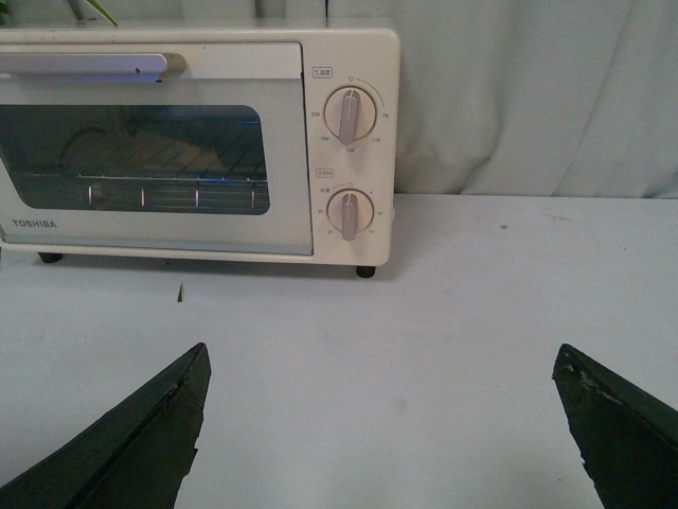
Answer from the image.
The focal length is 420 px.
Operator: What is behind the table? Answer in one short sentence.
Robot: A pale, softly folded curtain hangs behind the table.
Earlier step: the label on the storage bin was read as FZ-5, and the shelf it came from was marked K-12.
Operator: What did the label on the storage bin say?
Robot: It said FZ-5.
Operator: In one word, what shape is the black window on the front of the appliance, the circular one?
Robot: Rectangular
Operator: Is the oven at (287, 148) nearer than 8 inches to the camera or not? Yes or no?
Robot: No
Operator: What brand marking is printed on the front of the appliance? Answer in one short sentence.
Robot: The word TOSHIBA is printed at the lower left of its front.
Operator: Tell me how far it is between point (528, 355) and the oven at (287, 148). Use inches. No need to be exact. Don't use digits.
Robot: Nine inches
